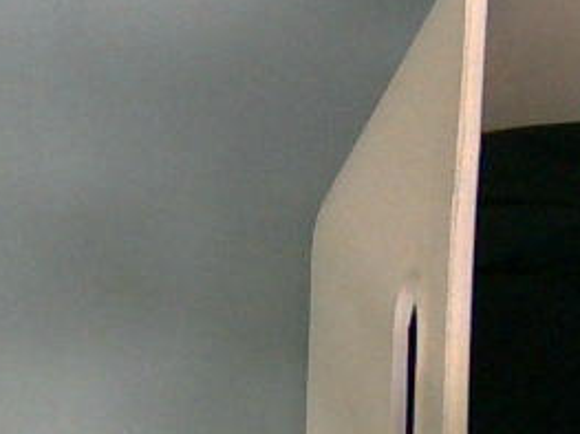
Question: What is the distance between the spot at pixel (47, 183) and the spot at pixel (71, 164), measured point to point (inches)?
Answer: 0.5 inches

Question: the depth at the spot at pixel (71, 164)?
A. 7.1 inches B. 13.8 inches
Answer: B

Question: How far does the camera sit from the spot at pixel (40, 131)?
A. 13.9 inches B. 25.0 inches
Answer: A

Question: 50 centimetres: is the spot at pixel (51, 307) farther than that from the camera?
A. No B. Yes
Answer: A

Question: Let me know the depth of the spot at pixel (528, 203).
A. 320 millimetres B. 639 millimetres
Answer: A

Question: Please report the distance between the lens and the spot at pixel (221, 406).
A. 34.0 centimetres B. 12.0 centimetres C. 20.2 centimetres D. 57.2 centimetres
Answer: A

